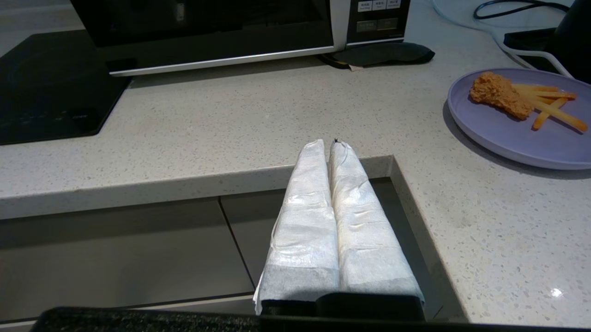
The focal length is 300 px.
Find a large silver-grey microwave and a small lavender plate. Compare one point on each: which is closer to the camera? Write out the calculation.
Large silver-grey microwave: at (157, 36), depth: about 44.5 cm
Small lavender plate: at (552, 148), depth: about 33.5 cm
Depths: 33.5 < 44.5
Closer to the camera: small lavender plate
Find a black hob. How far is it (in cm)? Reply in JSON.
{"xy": [60, 90], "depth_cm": 50.3}
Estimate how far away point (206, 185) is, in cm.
35.1
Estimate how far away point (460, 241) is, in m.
0.269
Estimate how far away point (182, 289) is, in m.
0.526
